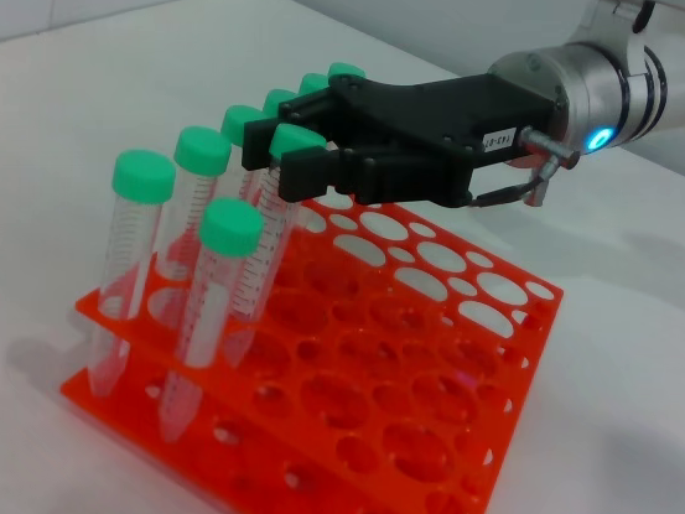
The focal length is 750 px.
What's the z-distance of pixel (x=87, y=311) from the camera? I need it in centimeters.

about 27.6 centimeters

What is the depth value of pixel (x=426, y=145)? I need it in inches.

about 11.8 inches

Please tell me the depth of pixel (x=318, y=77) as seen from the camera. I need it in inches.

about 14.6 inches

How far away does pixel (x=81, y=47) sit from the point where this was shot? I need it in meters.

about 0.590 meters

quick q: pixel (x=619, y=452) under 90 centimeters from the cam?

yes

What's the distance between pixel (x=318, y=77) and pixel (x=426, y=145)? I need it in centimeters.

about 9.7 centimeters

